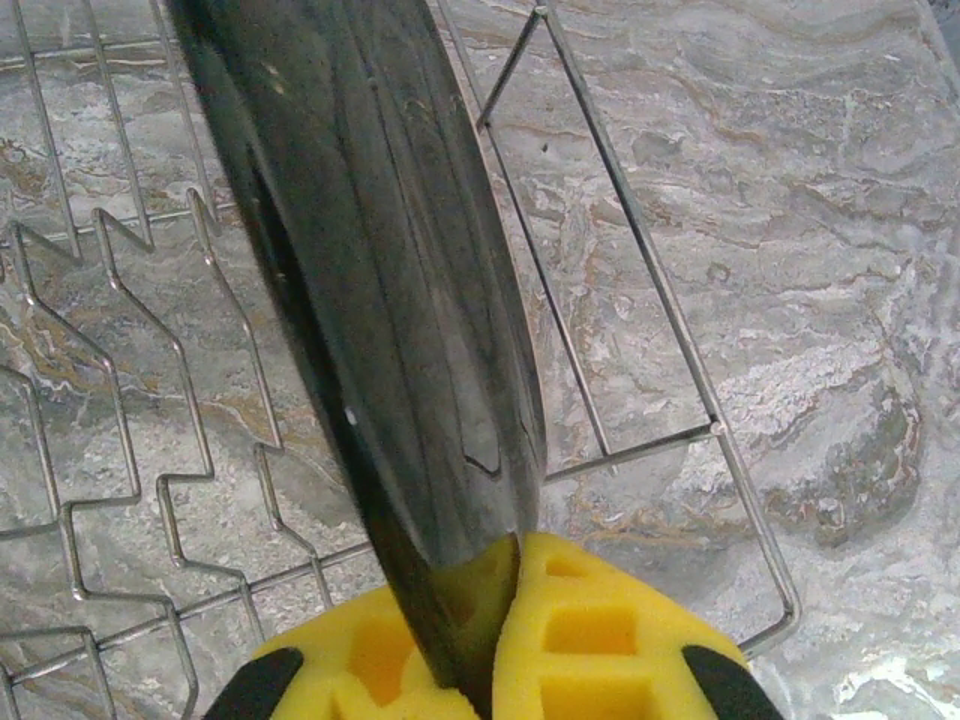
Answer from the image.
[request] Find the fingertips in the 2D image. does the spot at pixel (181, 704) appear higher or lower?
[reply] lower
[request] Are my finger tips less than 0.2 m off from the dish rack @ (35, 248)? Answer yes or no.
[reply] no
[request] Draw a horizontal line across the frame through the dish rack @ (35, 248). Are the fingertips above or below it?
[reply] below
